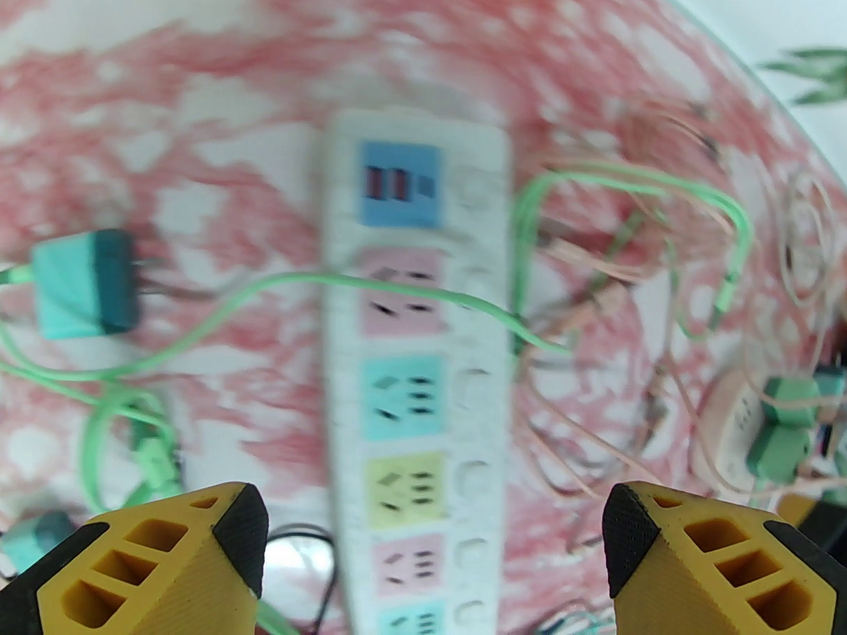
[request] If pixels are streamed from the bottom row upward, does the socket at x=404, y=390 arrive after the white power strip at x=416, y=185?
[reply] no
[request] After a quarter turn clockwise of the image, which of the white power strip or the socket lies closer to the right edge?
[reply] the white power strip
